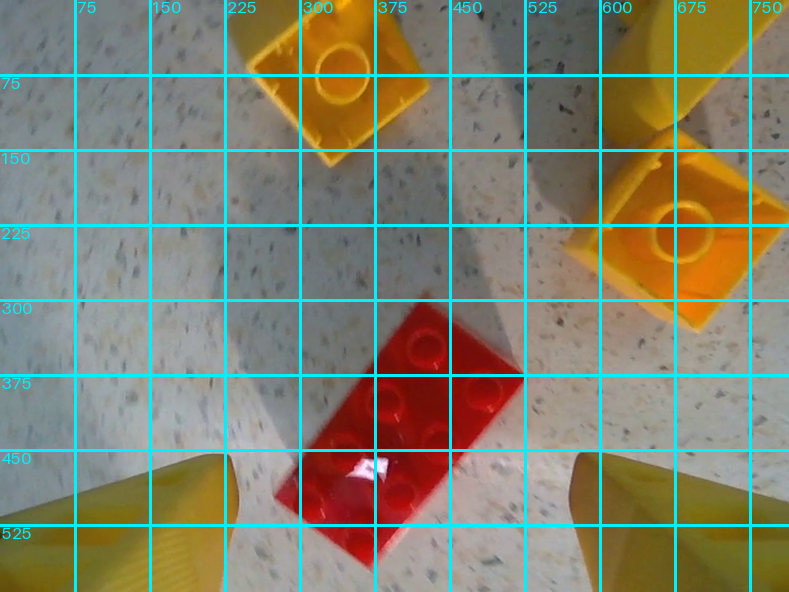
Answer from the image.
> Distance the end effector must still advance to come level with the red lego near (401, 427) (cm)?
2.1
